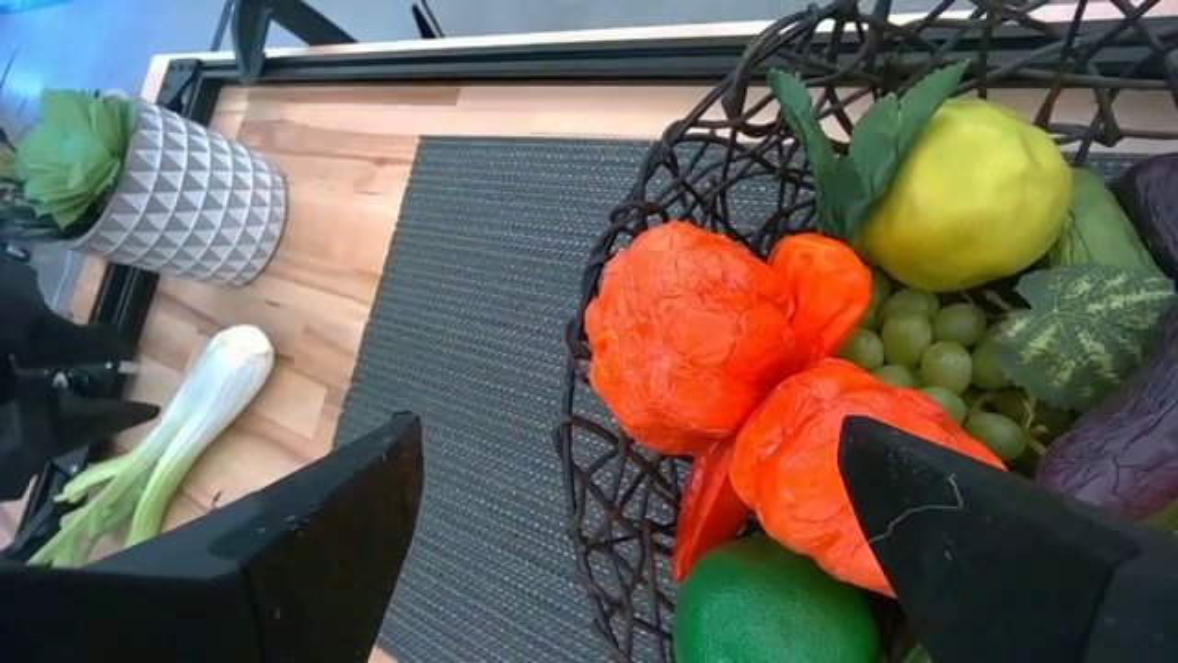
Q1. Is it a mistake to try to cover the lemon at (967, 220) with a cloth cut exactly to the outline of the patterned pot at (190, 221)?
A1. no

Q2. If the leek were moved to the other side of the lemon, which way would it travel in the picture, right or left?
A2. right

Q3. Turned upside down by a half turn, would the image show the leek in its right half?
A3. yes

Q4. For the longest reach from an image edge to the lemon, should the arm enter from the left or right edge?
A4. left

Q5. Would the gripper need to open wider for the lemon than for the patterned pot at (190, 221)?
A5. no

